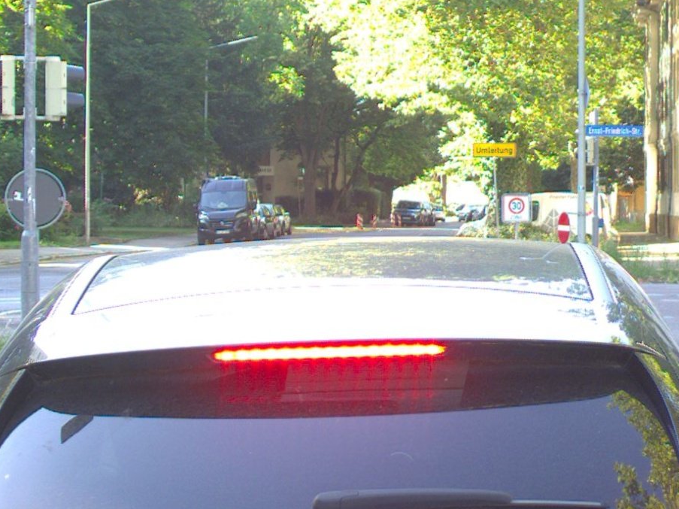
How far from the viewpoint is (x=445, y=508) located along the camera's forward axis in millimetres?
3852

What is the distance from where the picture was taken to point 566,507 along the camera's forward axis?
3850mm

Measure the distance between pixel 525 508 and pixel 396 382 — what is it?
0.36 meters

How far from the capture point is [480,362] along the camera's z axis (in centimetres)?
407

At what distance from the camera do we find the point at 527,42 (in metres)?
74.9

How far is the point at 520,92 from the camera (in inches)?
2461

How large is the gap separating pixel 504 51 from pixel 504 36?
2446mm

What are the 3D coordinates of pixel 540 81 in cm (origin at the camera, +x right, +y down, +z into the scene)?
(489, -419, 6270)

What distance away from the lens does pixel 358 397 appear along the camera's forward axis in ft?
13.6

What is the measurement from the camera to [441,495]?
386 centimetres

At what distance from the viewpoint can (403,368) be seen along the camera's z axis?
3.93m

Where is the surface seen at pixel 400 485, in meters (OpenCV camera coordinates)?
(0.09, 0.35, 3.88)

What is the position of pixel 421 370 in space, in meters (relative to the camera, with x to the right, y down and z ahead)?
(0.13, 0.18, 4.01)

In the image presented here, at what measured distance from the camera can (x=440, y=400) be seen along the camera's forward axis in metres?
4.06
